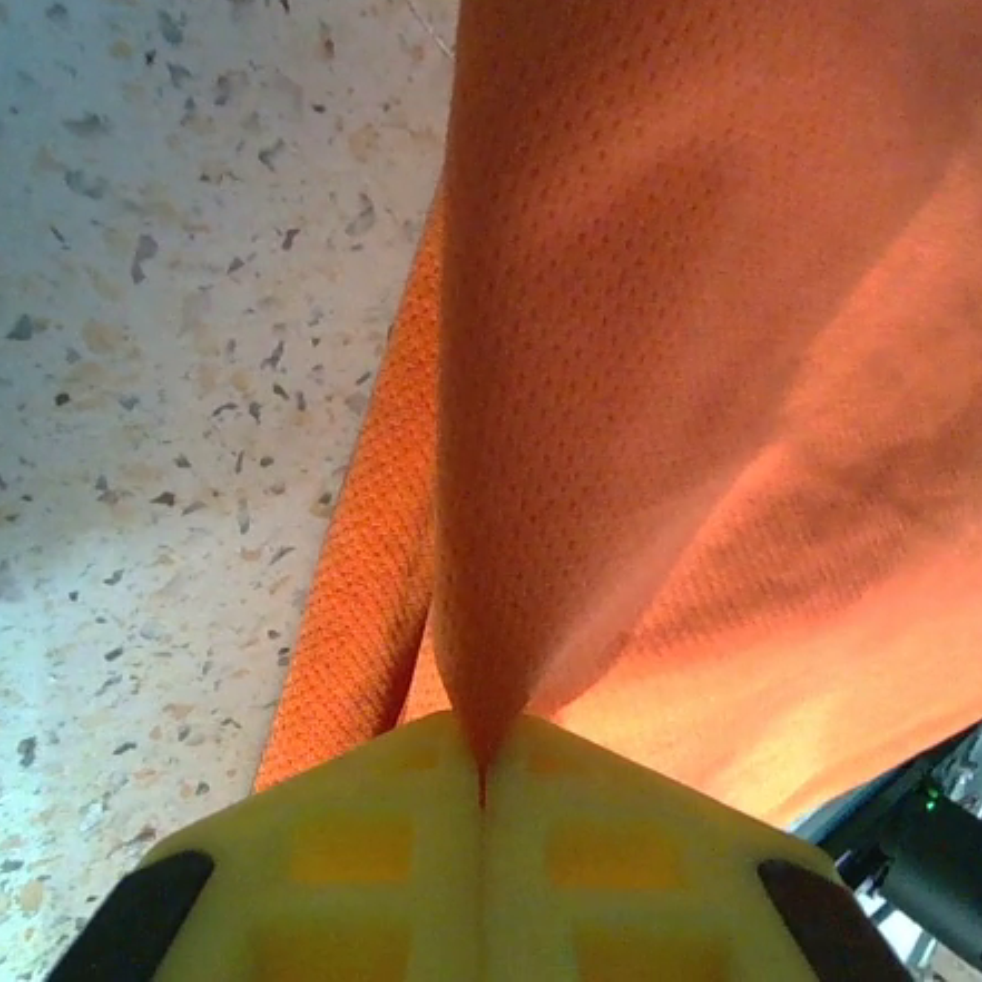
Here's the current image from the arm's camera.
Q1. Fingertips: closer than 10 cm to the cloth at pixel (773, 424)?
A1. yes

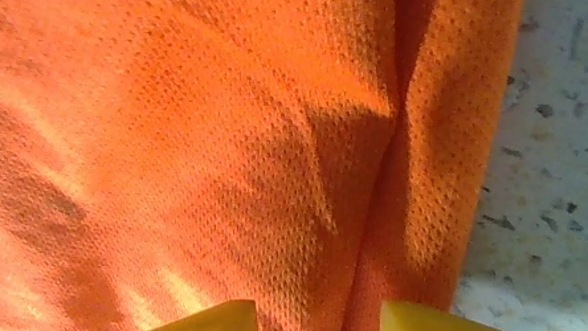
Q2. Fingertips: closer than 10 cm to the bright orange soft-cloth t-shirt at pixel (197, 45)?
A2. yes

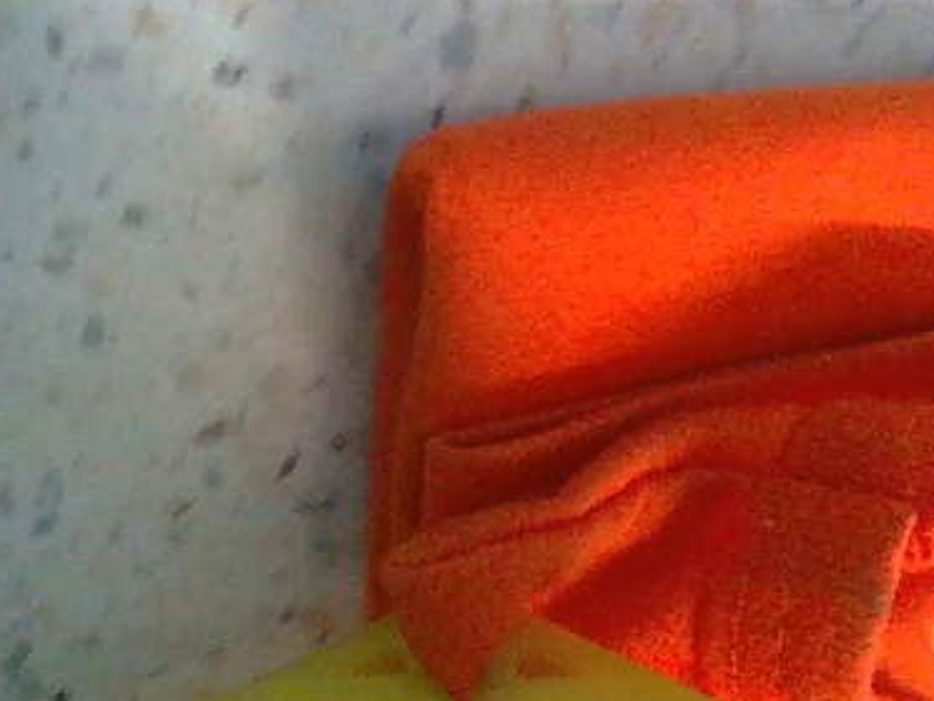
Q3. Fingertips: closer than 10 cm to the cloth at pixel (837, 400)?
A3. yes

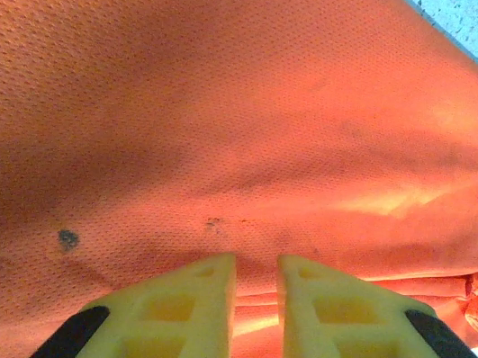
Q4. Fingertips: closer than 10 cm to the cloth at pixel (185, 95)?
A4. yes

